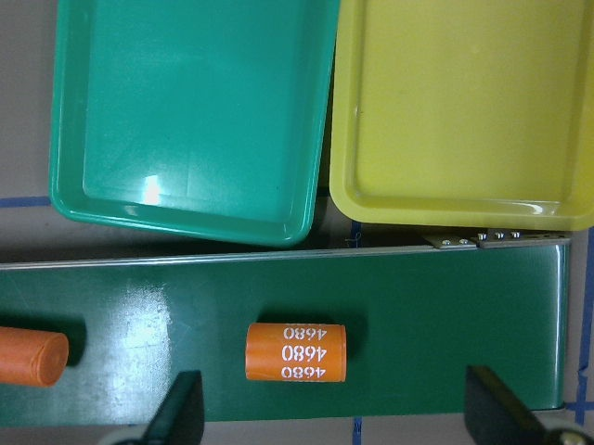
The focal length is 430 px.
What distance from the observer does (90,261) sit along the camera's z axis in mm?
372

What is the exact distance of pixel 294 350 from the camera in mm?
344

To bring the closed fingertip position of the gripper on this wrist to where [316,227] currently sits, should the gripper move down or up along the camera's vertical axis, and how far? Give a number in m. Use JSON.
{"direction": "up", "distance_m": 0.053}

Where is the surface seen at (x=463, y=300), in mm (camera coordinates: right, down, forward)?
(140, 67, 368)

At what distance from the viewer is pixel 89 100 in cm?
41.6

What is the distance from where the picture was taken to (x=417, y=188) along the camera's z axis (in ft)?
1.38

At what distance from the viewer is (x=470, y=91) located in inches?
16.05

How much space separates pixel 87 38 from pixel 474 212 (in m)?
0.40

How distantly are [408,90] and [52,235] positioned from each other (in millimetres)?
382

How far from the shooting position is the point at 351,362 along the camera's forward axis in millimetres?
377

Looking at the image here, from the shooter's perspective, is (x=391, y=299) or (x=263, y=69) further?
(x=263, y=69)

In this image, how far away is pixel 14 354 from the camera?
34.7 cm

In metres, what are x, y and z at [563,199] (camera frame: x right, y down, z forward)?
(0.258, -0.022, 0.419)

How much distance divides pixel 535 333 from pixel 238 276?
0.853 ft

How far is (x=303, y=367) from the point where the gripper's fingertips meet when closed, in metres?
0.19

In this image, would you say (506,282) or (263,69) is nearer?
(506,282)

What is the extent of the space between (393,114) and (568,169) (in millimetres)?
177

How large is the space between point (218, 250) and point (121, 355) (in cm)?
13.0

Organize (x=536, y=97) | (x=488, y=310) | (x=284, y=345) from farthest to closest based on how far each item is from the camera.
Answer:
1. (x=536, y=97)
2. (x=488, y=310)
3. (x=284, y=345)

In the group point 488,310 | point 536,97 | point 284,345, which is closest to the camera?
point 284,345

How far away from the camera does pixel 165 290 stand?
1.220 ft

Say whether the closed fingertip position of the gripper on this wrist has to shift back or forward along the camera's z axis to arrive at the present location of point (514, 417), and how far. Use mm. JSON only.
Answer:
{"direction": "back", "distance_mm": 49}

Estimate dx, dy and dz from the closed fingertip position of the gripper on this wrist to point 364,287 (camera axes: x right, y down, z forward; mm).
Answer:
(44, -2, 208)

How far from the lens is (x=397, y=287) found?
1.206 ft

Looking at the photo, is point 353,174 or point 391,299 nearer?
point 391,299

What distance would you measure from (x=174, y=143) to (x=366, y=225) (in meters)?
0.20

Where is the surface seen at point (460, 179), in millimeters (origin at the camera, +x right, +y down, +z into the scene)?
(157, -42, 419)
